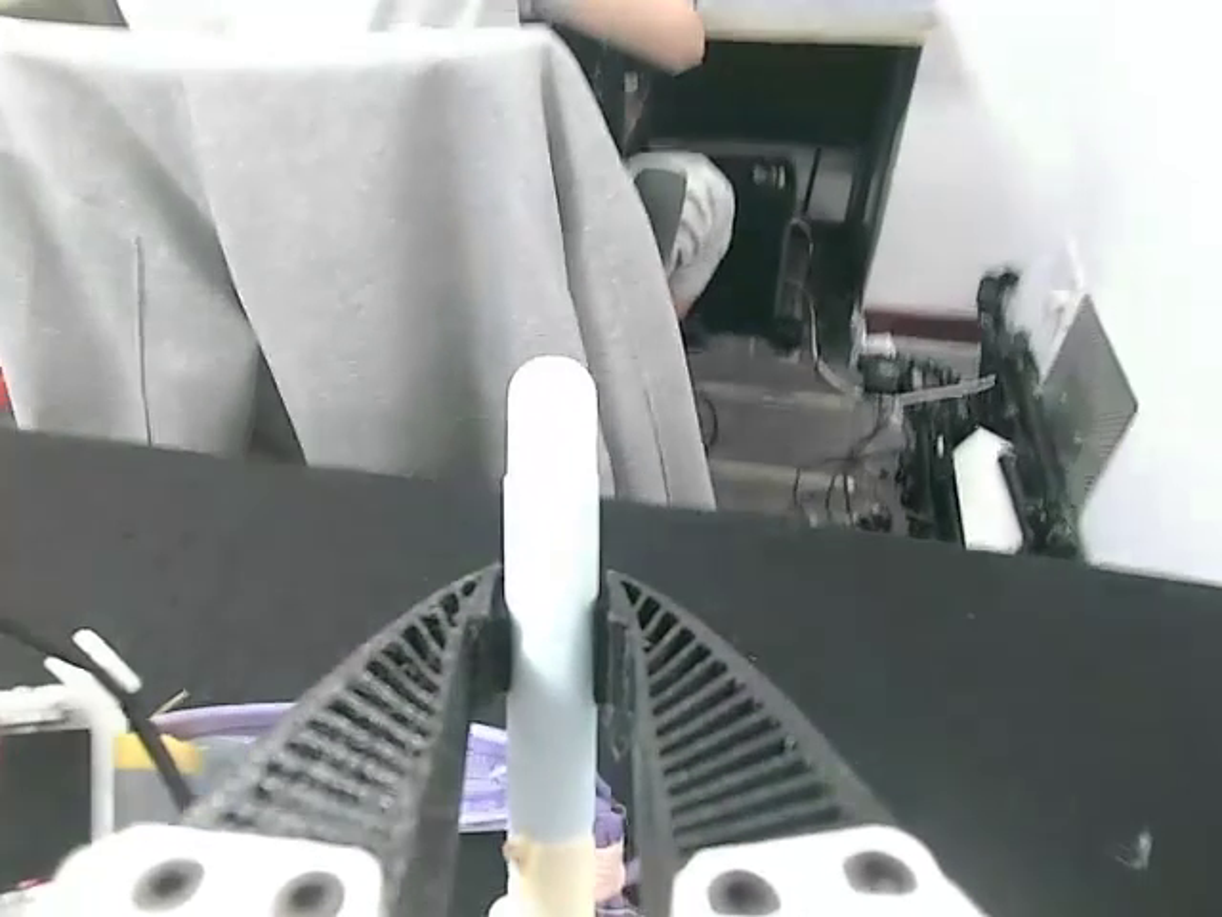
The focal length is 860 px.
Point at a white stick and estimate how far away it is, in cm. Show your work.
Location: (552, 478)
Endpoints: (512, 636), (593, 636)
Apparent size = 593 - 512 = 81 px
Physical size ≈ 1.2 cm
Distance from the camera = focal length · physical size / apparent size = 860 · 1.2 / 81 = 12.7 cm
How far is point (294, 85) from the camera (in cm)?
58.9
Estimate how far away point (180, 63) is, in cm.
58.9
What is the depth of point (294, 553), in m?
0.533
